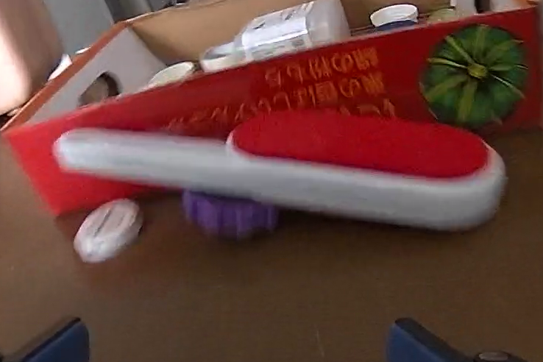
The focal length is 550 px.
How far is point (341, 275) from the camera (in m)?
0.23
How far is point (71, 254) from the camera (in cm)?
31.8
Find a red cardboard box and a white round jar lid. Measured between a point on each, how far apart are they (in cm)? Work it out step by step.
Red cardboard box: at (385, 99), depth: about 27.0 cm
White round jar lid: at (107, 230), depth: about 30.6 cm
Gap in the image plane: about 16.5 cm
Depth gap = 30.6 - 27.0 = 3.6 cm
Distance = sqrt(gap in the image plane^2 + depth gap^2) = sqrt(16.5^2 + 3.6^2) = 16.9 cm
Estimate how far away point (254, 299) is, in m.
0.24
